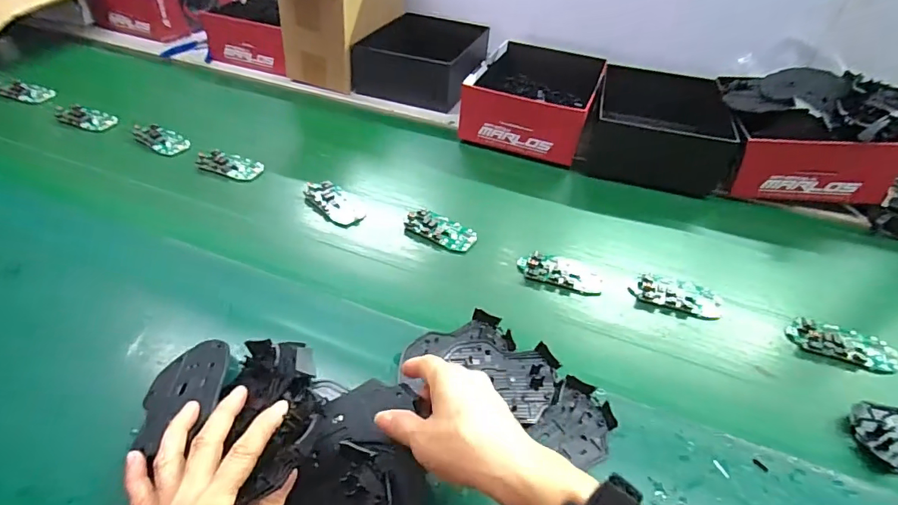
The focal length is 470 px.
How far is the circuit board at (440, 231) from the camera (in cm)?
58.5
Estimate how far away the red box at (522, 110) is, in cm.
77.1
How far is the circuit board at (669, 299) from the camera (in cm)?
52.3
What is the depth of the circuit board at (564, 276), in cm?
54.2
